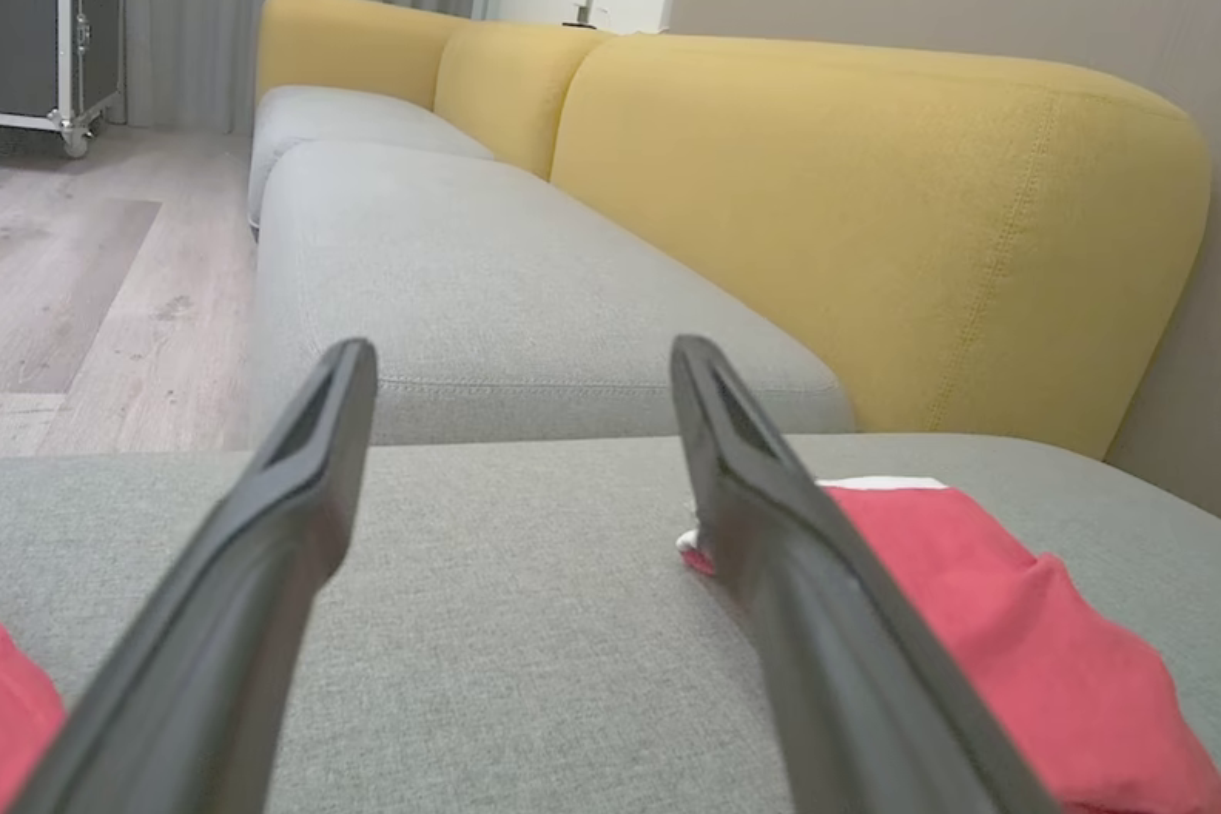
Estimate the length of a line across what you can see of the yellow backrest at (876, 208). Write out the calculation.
True size: about 41.4 cm
Endpoints: (853, 400), (896, 50)
Size in the image = sqrt((896 - 853)^2 + (400 - 50)^2) = 353 px
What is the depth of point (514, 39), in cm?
198.8
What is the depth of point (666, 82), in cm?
127.1
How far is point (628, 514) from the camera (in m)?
0.382
